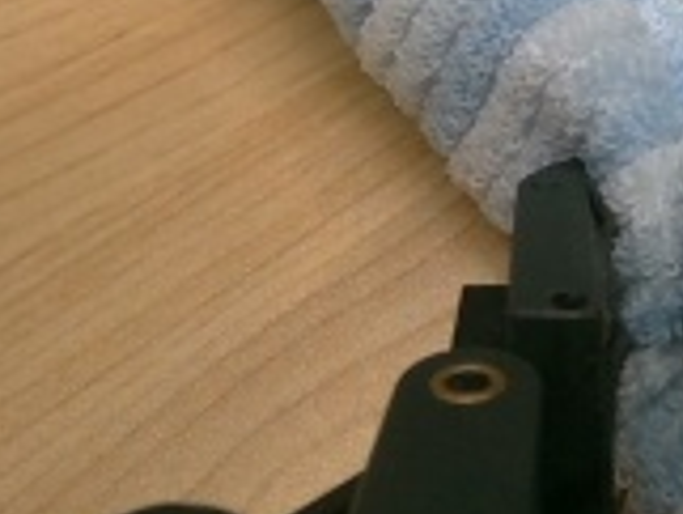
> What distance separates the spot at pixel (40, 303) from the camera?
around 0.119 m
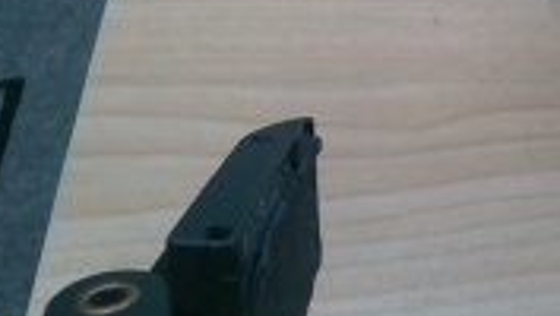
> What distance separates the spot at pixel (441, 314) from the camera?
around 0.166 m
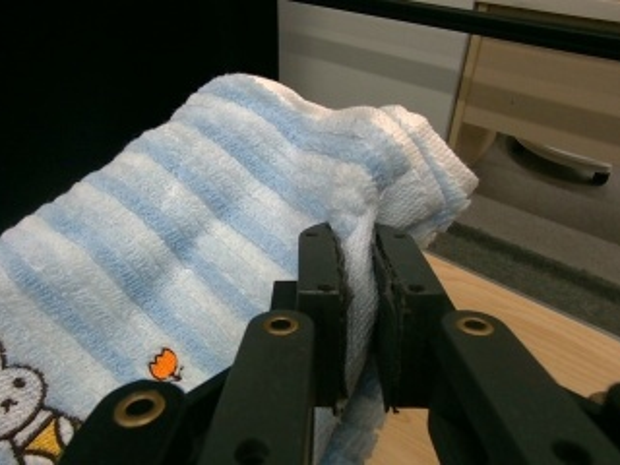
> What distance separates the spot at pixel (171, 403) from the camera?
around 0.053 m
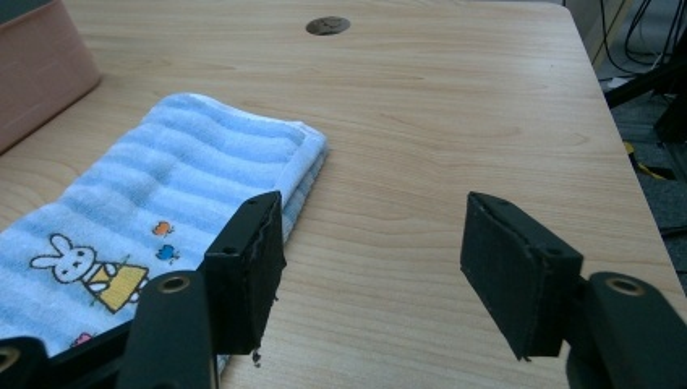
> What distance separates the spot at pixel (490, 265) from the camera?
around 0.086 m
